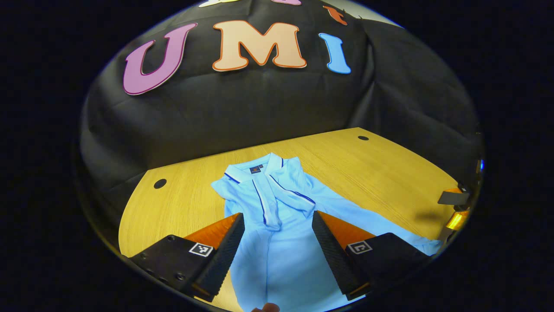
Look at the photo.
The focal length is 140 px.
Straight-line distance, the surface at [266, 92] to the surface at [288, 169]: 306 mm.
Judging by eye, the surface at [293, 216] is 219 mm from the camera.
The estimated depth of the surface at [197, 73] from the camera is 304 mm.
In camera coordinates, the surface at [266, 92] has a depth of 427 mm.
Of the surface at [208, 210] and the surface at [219, 73], the shallower in depth is the surface at [208, 210].
As the crow flies, the surface at [208, 210] to the surface at [293, 216] is 170 mm.
